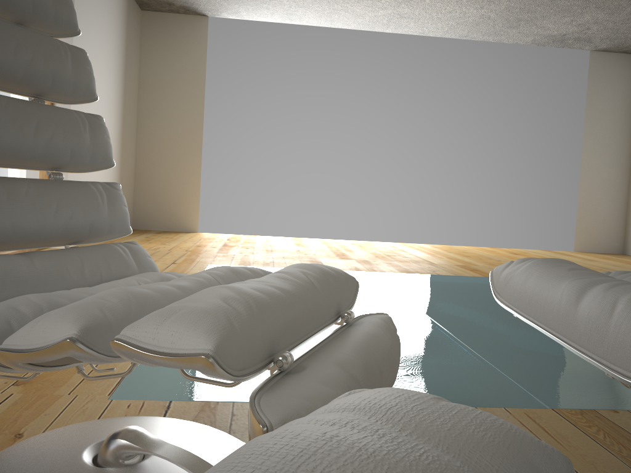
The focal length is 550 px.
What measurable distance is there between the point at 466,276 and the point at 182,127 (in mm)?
3766

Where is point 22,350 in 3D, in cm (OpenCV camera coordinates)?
(-33, 15, 62)

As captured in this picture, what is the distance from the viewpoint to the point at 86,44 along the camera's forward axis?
4.33 metres

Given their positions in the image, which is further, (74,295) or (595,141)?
(595,141)

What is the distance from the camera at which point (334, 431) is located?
187 millimetres

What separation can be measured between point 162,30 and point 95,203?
5589mm

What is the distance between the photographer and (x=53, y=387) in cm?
136

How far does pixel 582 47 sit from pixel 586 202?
186 centimetres

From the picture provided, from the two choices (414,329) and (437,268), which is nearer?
(414,329)

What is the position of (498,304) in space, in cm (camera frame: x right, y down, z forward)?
(95, 44, 285)

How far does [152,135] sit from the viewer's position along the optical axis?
20.2ft

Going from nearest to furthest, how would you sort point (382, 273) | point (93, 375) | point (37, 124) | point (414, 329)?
point (37, 124) < point (93, 375) < point (414, 329) < point (382, 273)

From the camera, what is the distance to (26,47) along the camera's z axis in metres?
1.04

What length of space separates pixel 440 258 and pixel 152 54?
3879 mm

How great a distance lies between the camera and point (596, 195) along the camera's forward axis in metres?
6.71

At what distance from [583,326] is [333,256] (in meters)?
4.01

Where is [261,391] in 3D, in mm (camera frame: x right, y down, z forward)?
(-59, 186, 593)

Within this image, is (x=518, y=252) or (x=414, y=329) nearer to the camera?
(x=414, y=329)

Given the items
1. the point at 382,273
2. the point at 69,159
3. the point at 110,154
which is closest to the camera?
the point at 69,159

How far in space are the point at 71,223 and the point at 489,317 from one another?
6.53ft

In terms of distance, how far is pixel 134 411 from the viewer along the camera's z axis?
125 centimetres

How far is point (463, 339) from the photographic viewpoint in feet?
6.81

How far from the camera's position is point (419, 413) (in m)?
0.22
